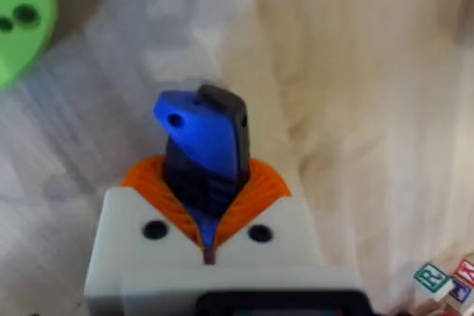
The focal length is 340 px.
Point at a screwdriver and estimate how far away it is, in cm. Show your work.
Pixel: (203, 153)
Edges: (165, 180), (249, 167)
Span in pixels = √((249 - 165)² + (180 - 167)²) = 85 px
Actual span ≈ 4.2 cm
Distance = focal length × actual span / span in pixels = 340 × 4.2 / 85 = 16.8 cm
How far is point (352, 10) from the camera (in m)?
0.223
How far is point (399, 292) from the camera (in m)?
0.448
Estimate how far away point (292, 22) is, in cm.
20.7
